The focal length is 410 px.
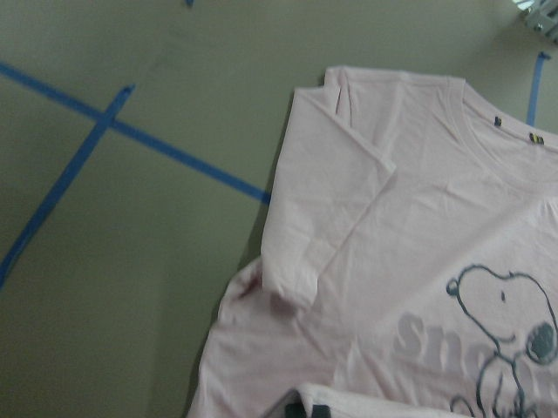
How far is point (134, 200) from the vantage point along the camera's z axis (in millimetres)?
333

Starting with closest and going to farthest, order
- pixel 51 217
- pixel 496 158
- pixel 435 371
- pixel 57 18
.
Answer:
1. pixel 51 217
2. pixel 435 371
3. pixel 57 18
4. pixel 496 158

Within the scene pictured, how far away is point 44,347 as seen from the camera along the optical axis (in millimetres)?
281

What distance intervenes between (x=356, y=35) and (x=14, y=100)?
1.143 ft

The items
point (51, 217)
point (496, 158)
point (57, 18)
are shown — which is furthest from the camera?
point (496, 158)

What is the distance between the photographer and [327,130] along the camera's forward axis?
15.80 inches

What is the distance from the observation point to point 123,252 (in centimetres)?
31.6

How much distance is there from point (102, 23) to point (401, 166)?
0.320m

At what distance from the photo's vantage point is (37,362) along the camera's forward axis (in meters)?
0.277

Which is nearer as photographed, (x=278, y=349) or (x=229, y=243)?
(x=278, y=349)

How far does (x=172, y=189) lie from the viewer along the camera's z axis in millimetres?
343

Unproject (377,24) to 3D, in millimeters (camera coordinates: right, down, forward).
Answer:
(115, -218, 473)

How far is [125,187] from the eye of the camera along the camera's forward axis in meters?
0.335

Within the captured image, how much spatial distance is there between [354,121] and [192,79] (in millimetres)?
165

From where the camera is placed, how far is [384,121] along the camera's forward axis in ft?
1.384

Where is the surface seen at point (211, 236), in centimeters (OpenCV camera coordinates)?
(-5.7, 2.1, 33.7)

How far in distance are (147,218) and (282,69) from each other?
207 millimetres

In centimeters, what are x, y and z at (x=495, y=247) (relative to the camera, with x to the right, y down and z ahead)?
(21.4, 3.6, 40.0)

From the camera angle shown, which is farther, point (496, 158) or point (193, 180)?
point (496, 158)

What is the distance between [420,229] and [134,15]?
0.346 metres

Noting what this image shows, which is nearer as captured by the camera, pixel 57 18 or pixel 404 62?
pixel 57 18

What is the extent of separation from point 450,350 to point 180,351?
22.7 centimetres

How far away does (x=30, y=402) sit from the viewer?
26.7cm
